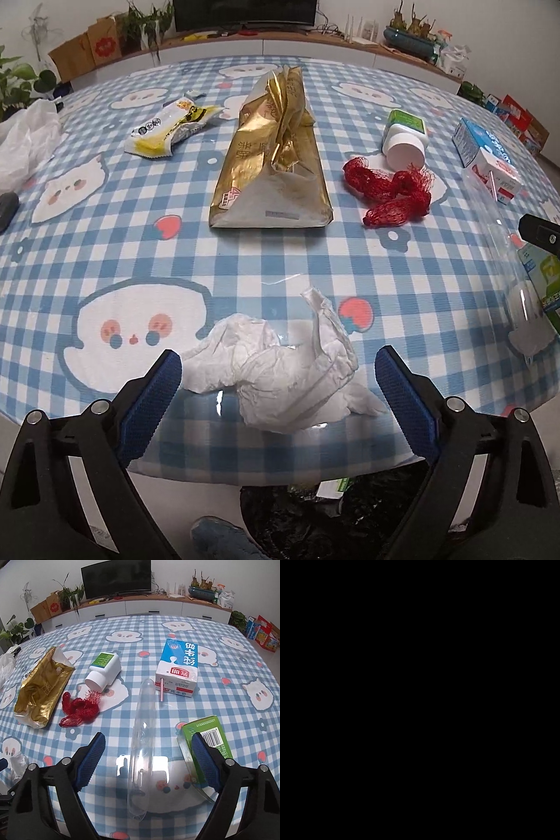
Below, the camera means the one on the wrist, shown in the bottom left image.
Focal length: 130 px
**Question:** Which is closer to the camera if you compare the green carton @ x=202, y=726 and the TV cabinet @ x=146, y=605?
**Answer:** The green carton

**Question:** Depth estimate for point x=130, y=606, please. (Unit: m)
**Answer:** 1.097 meters

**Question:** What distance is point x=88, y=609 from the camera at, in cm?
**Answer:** 110.5 centimeters

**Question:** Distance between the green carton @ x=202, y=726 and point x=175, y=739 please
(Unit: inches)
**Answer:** 2.2 inches

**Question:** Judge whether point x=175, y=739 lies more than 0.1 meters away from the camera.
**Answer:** Yes

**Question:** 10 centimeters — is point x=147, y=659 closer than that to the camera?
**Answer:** No

